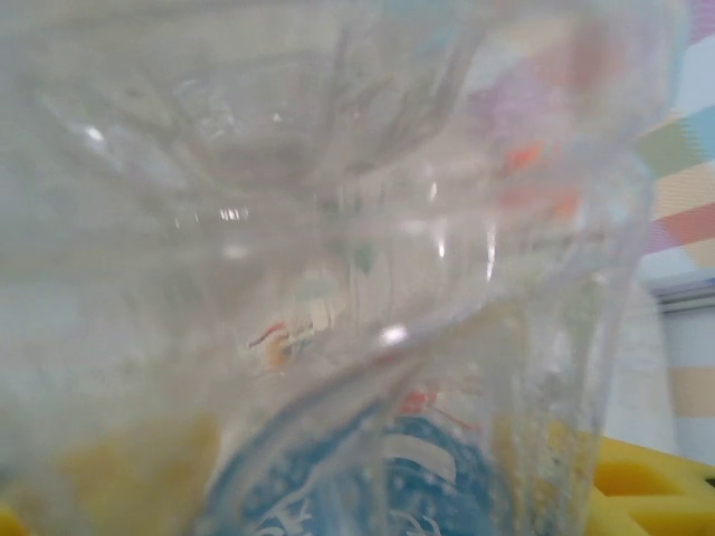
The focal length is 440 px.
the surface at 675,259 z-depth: 721 mm
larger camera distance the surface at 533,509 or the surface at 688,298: The surface at 688,298
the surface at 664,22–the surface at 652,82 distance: 63 mm
